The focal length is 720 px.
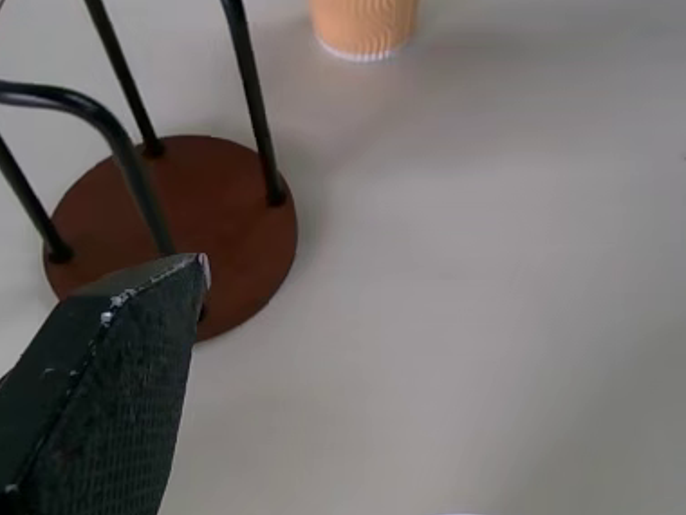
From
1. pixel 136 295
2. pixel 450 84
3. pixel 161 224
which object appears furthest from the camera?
pixel 450 84

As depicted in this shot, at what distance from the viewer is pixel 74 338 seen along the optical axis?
0.072 meters

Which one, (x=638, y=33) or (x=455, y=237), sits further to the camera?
(x=638, y=33)

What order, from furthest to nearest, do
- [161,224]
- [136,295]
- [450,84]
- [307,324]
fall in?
[450,84]
[307,324]
[161,224]
[136,295]

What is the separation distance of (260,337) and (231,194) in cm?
6.3

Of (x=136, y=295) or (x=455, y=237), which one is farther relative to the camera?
(x=455, y=237)

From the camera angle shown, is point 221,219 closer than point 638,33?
Yes

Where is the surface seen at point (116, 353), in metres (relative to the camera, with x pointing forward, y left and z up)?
(0.075, 0.023, -0.010)

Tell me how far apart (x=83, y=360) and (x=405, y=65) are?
305mm

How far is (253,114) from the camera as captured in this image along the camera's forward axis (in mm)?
250

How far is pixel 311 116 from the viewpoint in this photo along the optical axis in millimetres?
333

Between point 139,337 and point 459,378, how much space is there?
19.5cm

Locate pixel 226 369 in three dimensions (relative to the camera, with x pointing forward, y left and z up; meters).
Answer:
(0.265, 0.042, -0.041)

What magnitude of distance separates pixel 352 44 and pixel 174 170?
4.26 inches

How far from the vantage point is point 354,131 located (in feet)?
1.073

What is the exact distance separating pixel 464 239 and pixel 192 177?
116 mm

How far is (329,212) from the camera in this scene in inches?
11.88

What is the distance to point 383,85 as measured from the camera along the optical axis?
0.343 m

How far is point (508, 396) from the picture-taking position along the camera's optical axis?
10.06 inches

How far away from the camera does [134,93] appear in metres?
0.274

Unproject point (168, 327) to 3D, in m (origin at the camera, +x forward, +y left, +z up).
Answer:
(0.089, 0.021, -0.009)

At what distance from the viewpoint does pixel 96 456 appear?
0.070 meters

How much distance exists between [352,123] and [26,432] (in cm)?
27.9
